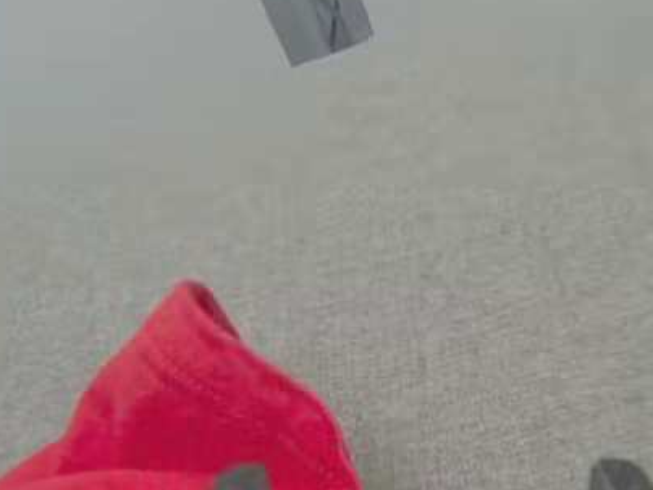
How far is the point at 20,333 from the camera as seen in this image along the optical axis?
0.863 feet

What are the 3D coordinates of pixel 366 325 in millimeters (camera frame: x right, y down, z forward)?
(9, 20, 201)

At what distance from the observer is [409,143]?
26.7cm

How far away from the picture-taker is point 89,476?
16.8cm

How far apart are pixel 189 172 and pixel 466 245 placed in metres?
0.134

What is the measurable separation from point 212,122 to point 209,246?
94 millimetres

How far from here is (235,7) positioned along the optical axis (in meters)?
0.655

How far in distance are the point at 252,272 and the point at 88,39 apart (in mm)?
491

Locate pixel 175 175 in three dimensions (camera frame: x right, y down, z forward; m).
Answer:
(-0.055, -0.024, 0.314)

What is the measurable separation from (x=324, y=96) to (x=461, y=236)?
0.123 metres

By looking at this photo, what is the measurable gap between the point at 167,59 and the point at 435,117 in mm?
450

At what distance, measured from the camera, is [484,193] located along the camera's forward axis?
0.748ft

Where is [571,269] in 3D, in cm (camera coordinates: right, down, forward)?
(5.8, 0.5, 18.9)

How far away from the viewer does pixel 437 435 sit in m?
0.164

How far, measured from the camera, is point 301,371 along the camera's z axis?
196 millimetres

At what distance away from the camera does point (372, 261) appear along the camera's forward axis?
0.727 feet

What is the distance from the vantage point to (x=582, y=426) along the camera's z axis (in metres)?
0.153
